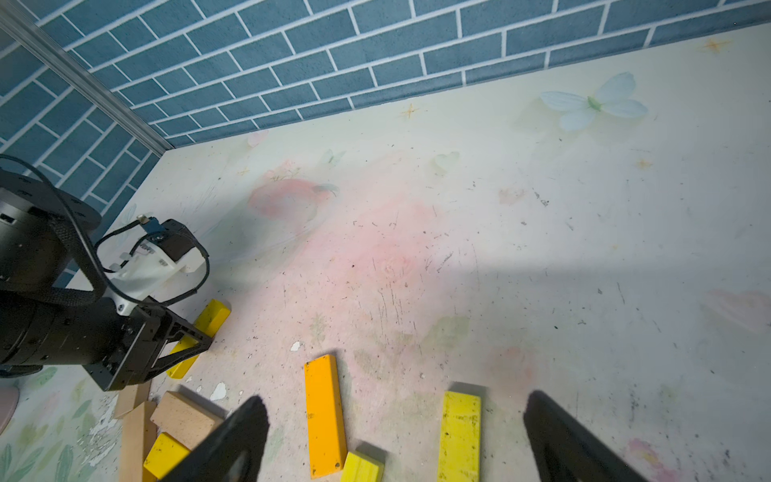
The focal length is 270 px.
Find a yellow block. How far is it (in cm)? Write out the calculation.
Position in the image: (327, 449)
Opposite edges: (307, 417), (342, 415)
Span in pixels = sqrt((342 - 307)^2 + (417 - 415)^2) = 35 px
Real span: about 3.3 cm
Distance from the camera = focal length * real span / span in pixels = 270 * 3.3 / 35 = 25.5 cm
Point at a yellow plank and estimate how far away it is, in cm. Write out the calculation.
Position in the image: (461, 409)
Opposite edges: (440, 436), (479, 437)
Span in pixels = sqrt((479 - 440)^2 + (437 - 436)^2) = 39 px
Real span: about 2.9 cm
Distance from the camera = focal length * real span / span in pixels = 270 * 2.9 / 39 = 20.1 cm
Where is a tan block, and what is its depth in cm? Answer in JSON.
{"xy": [188, 422], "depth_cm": 28.6}
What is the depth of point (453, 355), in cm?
25.1
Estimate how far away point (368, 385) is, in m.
0.262
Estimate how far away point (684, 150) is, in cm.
27.9
